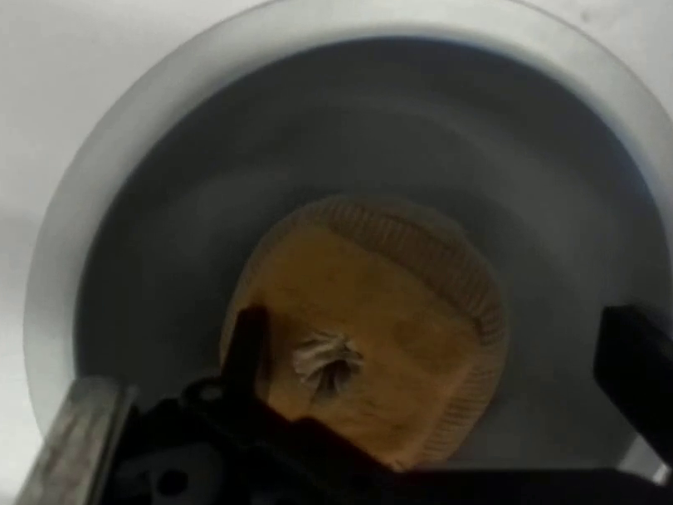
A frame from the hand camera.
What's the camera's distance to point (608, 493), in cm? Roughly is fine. 9 cm.
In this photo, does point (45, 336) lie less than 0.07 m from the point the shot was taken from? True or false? False.
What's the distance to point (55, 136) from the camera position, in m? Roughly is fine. 0.14 m.
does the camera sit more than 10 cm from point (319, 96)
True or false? True.
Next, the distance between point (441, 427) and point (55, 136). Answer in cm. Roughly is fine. 11 cm.
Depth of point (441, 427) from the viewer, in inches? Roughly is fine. 6 in.
